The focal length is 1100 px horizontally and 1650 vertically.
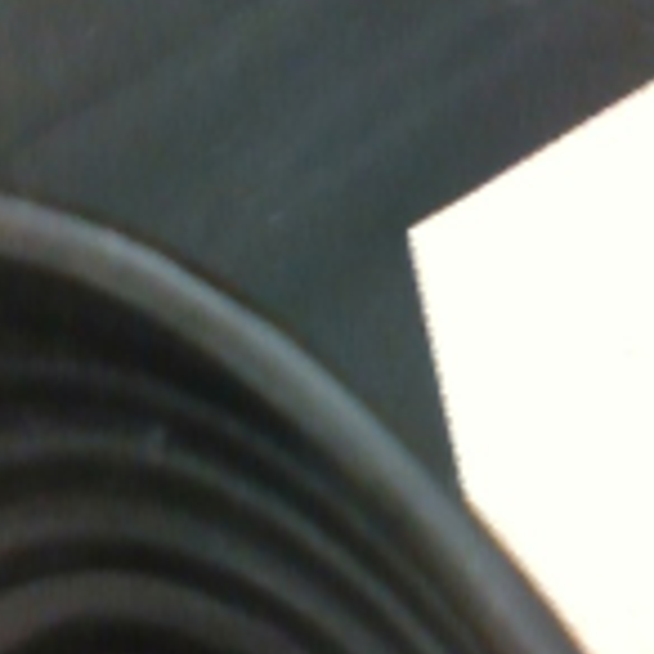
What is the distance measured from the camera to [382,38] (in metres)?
0.431

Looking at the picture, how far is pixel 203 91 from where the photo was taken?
1.492 ft

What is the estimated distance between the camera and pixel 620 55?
399 millimetres

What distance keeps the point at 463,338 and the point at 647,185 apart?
0.230 feet

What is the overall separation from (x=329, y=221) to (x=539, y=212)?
8.3cm

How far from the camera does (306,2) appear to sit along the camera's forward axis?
445 mm

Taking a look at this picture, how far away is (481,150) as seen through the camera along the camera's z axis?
0.410 meters

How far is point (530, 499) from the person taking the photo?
0.370 m

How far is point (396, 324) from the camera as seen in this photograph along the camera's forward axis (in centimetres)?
41.0

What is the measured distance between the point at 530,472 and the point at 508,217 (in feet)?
0.203

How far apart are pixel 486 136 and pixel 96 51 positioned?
0.174m

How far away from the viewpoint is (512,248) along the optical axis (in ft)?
1.273

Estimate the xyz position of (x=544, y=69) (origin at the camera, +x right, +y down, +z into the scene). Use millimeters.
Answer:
(79, -63, 407)

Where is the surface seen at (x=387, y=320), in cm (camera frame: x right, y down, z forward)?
(2.3, -0.2, 41.2)

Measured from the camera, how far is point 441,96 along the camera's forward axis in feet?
1.375

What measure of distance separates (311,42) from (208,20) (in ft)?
0.156

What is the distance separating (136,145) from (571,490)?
0.206 meters

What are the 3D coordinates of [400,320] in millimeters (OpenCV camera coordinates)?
(28, -2, 410)
